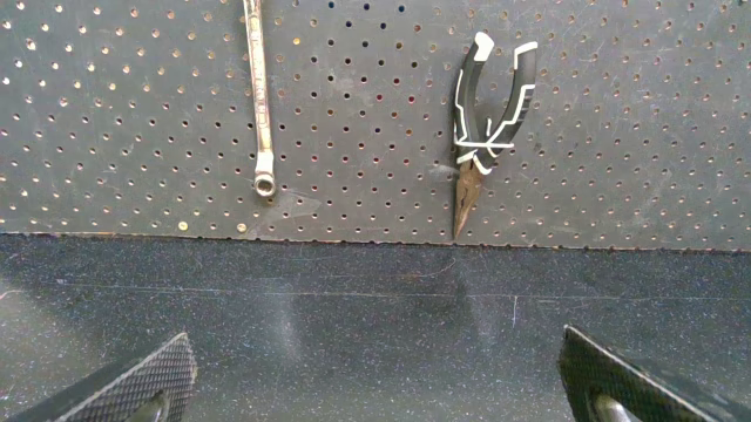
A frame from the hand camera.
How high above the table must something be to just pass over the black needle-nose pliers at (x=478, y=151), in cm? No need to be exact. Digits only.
18

